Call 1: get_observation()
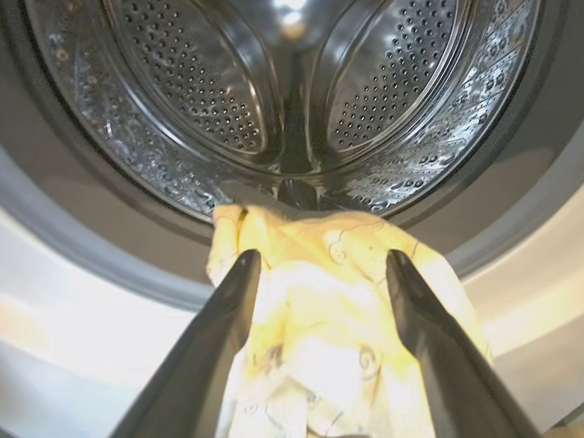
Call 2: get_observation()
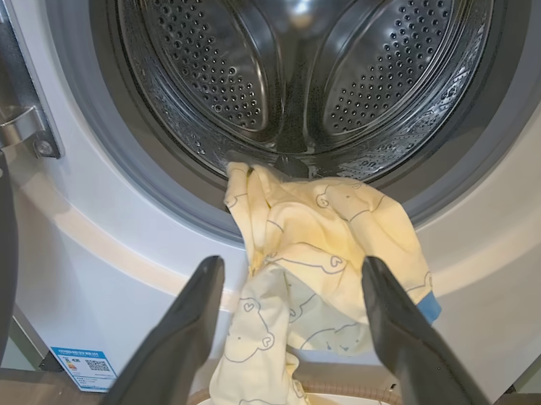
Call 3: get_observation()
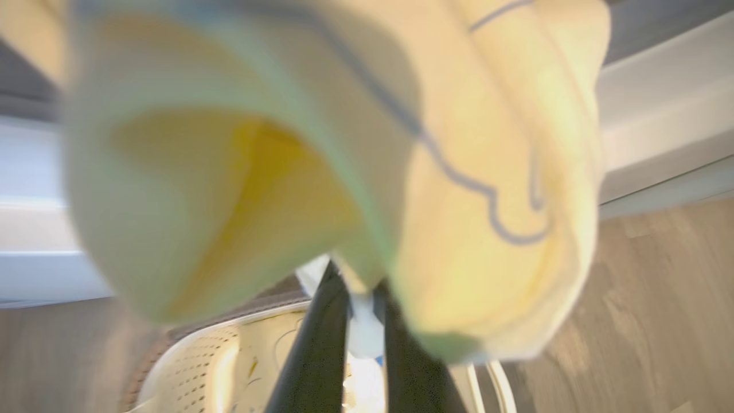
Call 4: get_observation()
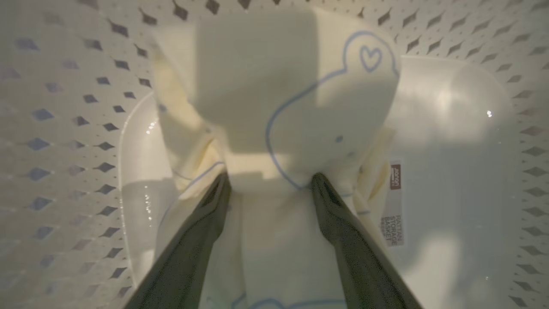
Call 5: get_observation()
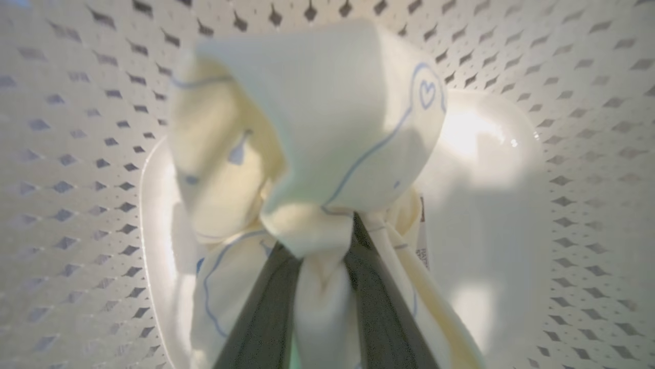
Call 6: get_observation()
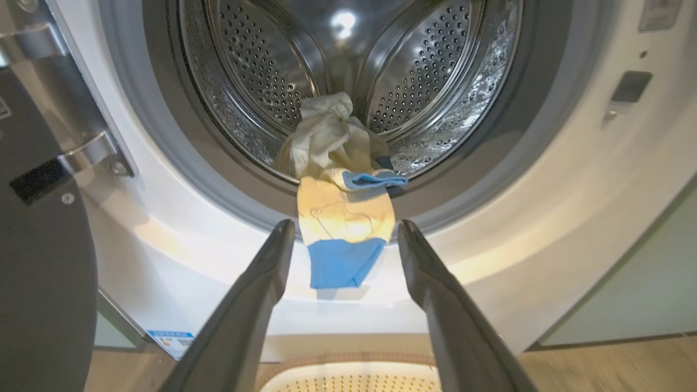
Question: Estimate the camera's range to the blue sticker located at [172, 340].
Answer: About 39.9 centimetres from the camera.

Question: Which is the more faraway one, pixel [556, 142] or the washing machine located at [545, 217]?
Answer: Probably the washing machine located at [545, 217].

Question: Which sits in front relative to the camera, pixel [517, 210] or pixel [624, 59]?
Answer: Should be pixel [624, 59].

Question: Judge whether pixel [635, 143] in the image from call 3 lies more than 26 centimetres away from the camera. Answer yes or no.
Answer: no

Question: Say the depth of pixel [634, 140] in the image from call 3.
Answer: It's 13.1 centimetres away.

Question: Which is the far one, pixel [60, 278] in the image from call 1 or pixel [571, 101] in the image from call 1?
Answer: Pixel [60, 278] in the image from call 1 is further.

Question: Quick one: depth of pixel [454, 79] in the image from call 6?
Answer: Close to 50.5 centimetres.

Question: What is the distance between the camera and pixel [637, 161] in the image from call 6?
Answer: Looks like 20.3 centimetres.

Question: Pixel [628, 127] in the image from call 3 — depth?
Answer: About 12.9 centimetres.

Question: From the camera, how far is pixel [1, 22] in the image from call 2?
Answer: Pixel [1, 22] in the image from call 2 sits about 23.1 centimetres away.

